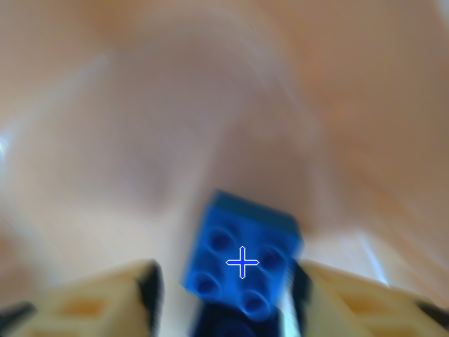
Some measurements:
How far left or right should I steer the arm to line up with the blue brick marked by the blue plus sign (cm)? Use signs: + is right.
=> 0.5
